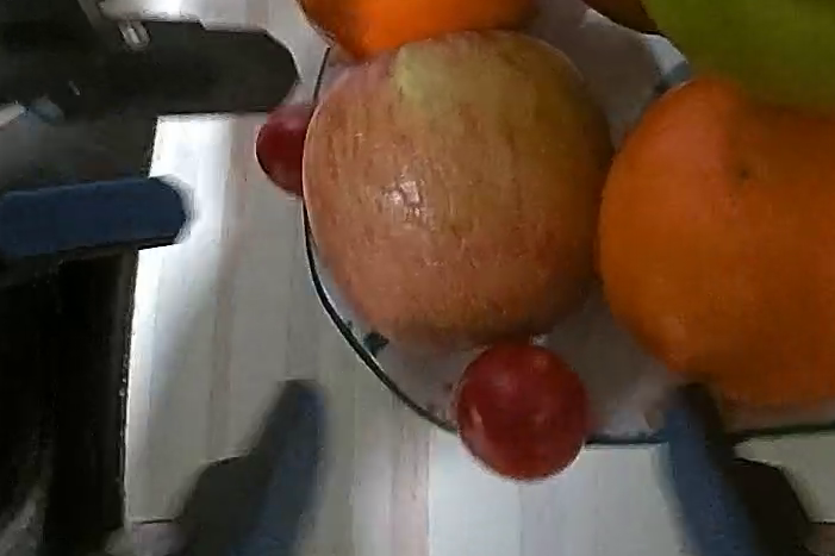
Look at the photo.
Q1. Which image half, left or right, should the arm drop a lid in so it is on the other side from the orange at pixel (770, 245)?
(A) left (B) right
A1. A

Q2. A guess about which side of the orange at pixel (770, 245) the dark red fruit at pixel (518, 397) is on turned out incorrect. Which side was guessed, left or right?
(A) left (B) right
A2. B

